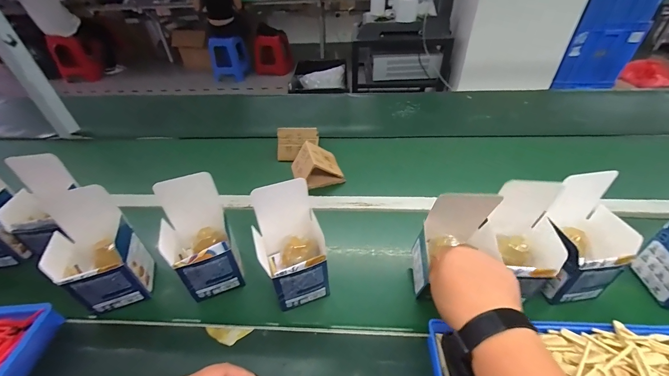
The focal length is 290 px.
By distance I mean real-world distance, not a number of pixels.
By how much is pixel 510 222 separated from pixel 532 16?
208.6 cm

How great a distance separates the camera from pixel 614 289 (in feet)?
1.557

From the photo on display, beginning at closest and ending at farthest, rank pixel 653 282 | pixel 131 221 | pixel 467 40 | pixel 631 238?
pixel 631 238 < pixel 653 282 < pixel 131 221 < pixel 467 40

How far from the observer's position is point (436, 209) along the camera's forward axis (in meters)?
0.382

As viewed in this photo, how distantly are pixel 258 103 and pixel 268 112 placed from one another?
44 mm

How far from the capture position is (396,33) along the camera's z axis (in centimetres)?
202.0

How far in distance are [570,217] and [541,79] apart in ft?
6.931

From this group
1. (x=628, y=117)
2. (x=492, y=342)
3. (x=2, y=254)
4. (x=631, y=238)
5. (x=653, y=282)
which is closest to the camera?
(x=492, y=342)

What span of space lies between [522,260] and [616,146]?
2.032 feet

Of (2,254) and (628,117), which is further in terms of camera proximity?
(628,117)

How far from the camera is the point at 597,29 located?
6.063ft

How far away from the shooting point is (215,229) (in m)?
0.460

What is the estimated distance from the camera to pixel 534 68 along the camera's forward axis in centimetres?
203.7

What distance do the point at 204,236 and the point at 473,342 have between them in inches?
15.24

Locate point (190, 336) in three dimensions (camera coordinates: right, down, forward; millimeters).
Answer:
(-216, 222, 436)

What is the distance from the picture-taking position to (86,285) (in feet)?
1.333

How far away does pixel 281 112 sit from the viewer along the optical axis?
1118 millimetres

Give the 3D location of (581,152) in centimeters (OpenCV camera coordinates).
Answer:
(63.7, -9.2, 74.9)

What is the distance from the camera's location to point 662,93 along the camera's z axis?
95.4 cm

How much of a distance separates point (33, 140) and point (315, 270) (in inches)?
36.77

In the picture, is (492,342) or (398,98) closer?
(492,342)

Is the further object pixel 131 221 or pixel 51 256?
pixel 131 221

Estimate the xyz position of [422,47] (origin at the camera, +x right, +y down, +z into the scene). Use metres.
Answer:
(0.597, -0.956, 1.979)
